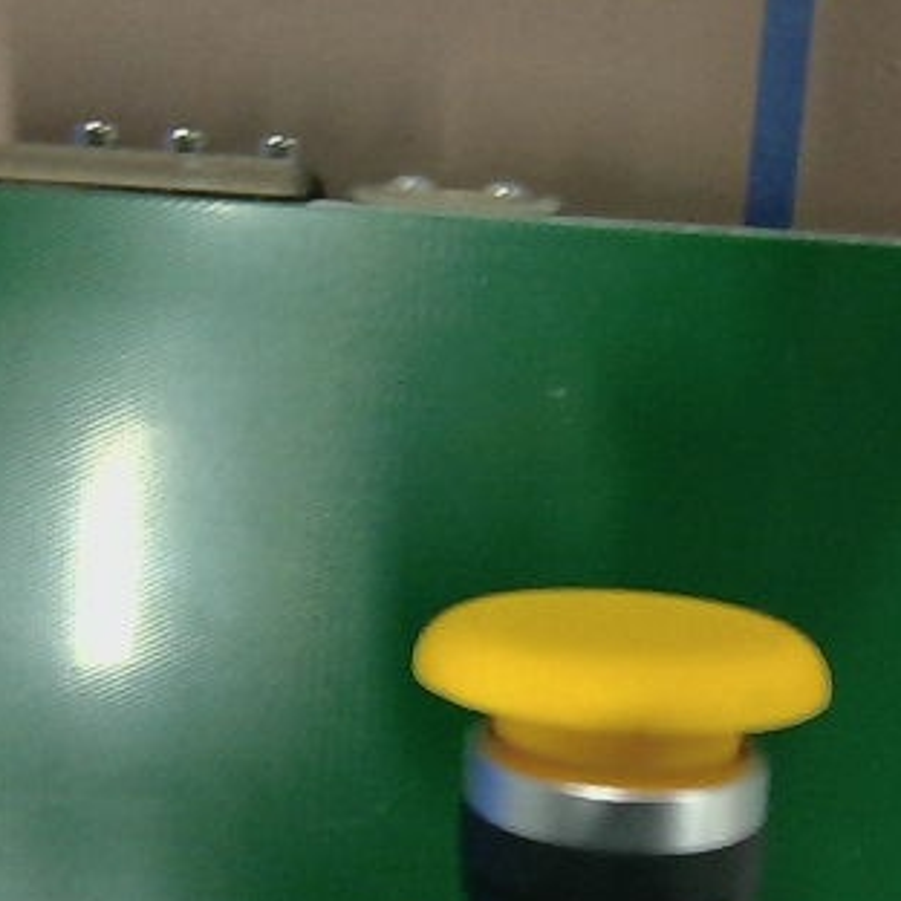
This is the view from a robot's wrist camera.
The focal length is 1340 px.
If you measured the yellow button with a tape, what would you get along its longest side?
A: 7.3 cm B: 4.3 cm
B
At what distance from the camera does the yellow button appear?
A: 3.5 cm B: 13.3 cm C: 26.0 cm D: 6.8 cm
B
